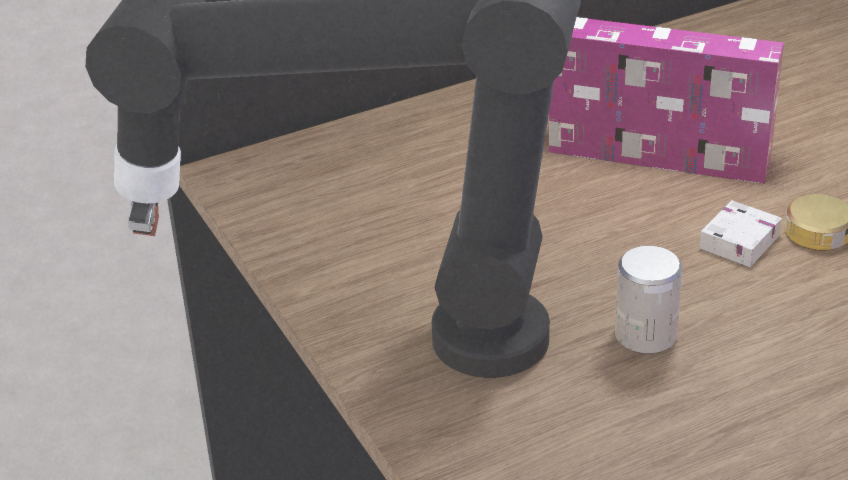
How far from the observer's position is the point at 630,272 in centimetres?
179.1

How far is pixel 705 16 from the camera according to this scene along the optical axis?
2.507 m

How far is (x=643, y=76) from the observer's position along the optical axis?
208.1 centimetres

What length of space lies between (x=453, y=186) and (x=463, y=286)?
1.330 feet

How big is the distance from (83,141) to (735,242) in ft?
8.016

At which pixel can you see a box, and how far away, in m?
(740,233), 1.981 m

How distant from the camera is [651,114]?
211.1 cm

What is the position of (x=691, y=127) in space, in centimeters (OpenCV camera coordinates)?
(36.1, -15.2, 210.3)

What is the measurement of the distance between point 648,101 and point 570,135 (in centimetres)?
12.8

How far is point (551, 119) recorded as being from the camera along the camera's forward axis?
85.32 inches

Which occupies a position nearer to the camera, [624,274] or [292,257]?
[624,274]

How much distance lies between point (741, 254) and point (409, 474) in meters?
0.551

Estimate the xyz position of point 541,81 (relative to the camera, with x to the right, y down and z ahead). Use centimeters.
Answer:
(11.9, -16.0, 157.9)

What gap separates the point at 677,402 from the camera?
1.773 meters

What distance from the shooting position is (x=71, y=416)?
318.5 centimetres

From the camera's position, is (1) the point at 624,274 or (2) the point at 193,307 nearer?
(1) the point at 624,274

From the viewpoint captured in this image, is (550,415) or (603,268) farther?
(603,268)

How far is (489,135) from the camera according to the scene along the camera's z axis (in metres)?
1.654
